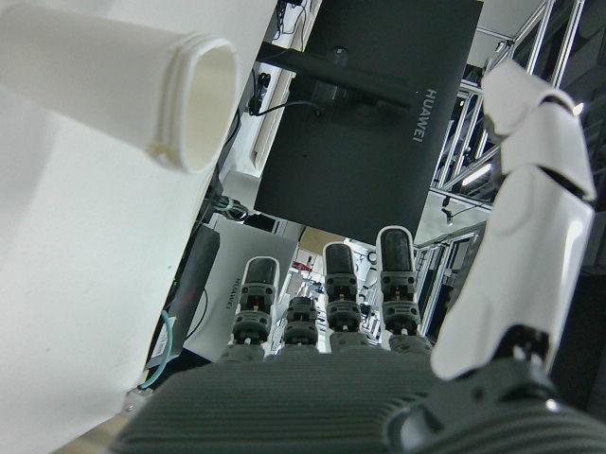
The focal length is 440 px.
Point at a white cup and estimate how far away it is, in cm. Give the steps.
Pixel: (156, 89)
Opposite edges: (106, 133), (124, 22)
Size in the image = √((124 − 106)² + (133 − 22)²) = 112 px
Physical size ≈ 5.8 cm
Depth = focal length × physical size ÷ size in the image = 440 × 5.8 ÷ 112 = 22.8 cm
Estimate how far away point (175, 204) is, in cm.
55.4
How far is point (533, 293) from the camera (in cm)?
7.9
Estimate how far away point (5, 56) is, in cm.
24.6
